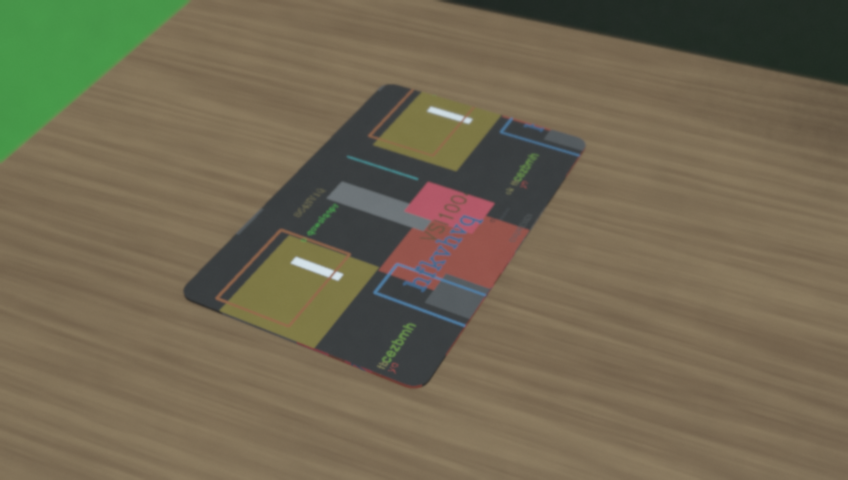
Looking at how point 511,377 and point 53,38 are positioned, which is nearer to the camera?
point 511,377

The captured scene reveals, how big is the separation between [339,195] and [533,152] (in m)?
0.046

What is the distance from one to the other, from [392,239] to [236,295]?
3.5 cm

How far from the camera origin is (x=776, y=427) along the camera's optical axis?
7.48 inches

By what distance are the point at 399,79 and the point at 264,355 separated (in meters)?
0.097

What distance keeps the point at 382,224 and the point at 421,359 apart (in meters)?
0.039

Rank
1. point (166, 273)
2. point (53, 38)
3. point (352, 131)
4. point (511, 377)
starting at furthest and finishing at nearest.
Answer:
1. point (53, 38)
2. point (352, 131)
3. point (166, 273)
4. point (511, 377)

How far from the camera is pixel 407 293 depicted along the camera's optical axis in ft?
0.700

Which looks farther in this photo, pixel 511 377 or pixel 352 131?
pixel 352 131

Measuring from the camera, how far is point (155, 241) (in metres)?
0.226

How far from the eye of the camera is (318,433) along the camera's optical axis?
7.40 inches

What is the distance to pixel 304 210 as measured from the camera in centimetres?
23.2

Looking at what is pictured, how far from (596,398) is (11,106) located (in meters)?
1.430

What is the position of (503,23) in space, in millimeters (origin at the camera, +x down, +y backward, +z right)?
(-59, -294, 22)

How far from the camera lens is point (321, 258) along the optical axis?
22.1cm

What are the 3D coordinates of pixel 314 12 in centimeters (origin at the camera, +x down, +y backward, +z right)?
(-6.2, -29.8, -3.0)

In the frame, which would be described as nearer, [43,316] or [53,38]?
[43,316]

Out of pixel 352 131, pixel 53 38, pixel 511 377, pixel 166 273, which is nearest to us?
pixel 511 377

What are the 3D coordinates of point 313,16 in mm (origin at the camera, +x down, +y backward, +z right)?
(-61, -296, -30)

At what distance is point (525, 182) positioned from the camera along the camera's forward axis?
240 mm

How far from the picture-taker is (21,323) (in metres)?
0.207

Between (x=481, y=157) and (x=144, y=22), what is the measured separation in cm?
150.4

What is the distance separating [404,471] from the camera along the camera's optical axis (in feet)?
0.598
